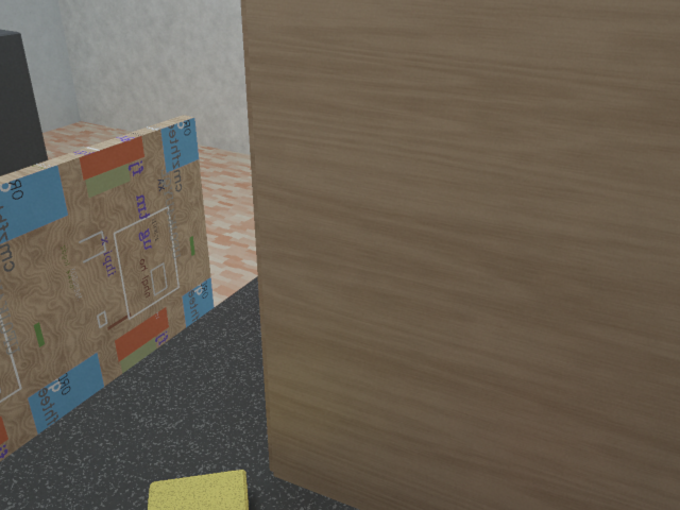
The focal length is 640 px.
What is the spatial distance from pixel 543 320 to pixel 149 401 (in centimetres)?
36.4

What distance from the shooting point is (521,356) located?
0.339 m

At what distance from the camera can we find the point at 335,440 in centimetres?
43.2

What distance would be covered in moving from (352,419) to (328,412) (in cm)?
1.7

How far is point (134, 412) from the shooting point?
540 millimetres

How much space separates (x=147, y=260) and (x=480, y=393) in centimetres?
58.3

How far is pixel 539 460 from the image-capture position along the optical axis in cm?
36.3

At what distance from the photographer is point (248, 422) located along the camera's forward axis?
52.9cm

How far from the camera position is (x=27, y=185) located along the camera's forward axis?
658 mm

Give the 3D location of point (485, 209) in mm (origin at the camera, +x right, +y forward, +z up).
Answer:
(72, 313, 22)

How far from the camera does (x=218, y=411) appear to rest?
21.29 inches

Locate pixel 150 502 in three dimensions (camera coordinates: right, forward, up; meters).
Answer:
(-0.124, 0.422, -0.162)

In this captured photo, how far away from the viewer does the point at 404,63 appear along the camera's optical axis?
300 millimetres

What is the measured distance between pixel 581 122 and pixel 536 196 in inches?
1.57

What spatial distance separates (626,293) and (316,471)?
0.257 metres

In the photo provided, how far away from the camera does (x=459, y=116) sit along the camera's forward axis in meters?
0.299

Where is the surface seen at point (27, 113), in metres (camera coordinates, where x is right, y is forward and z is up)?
(-0.848, 1.749, 0.385)

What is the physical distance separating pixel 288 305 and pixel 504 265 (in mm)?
141
